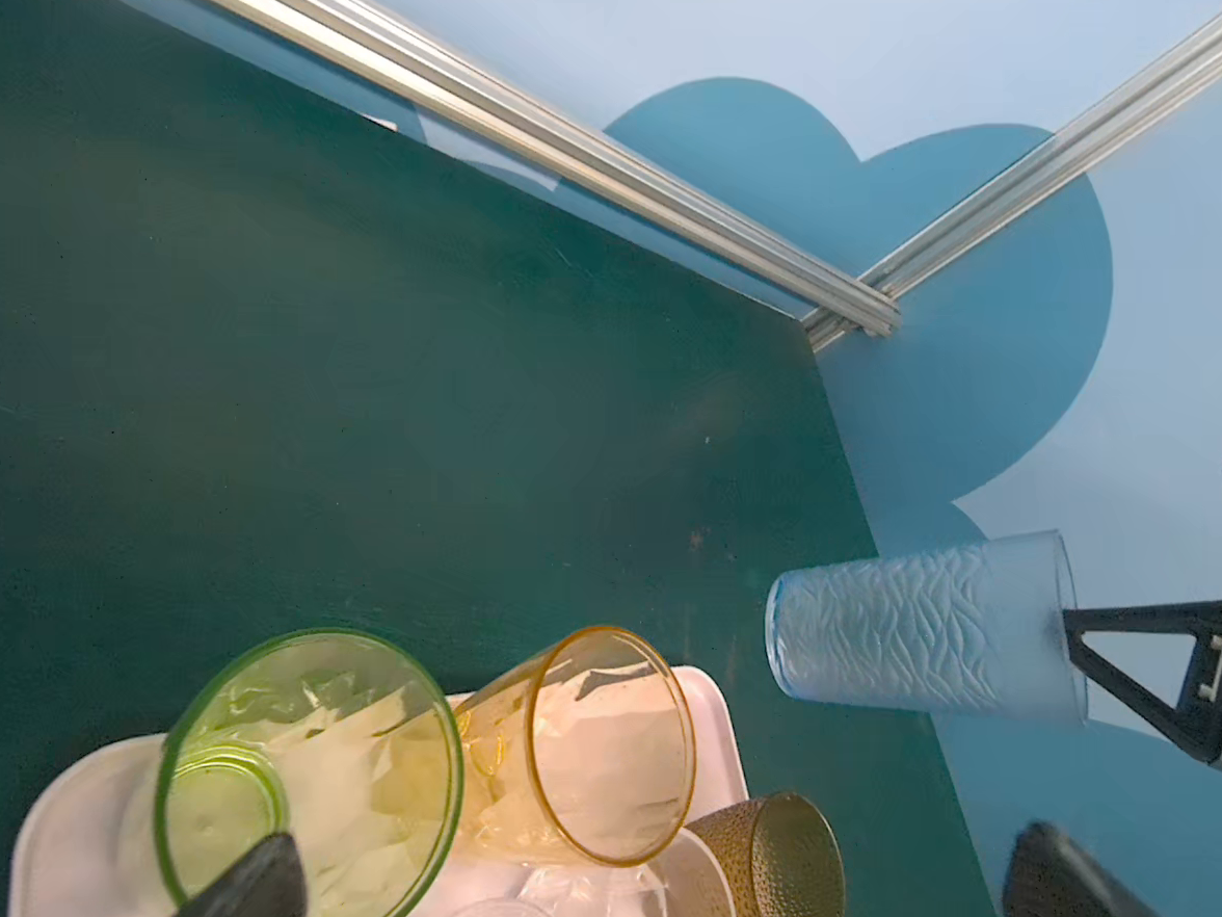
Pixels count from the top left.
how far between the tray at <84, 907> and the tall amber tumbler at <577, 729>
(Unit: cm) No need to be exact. 18 cm
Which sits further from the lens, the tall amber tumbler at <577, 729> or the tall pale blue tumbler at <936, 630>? The tall pale blue tumbler
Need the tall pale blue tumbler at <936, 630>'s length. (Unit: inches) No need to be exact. 6 in
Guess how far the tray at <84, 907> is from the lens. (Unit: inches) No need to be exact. 10 in
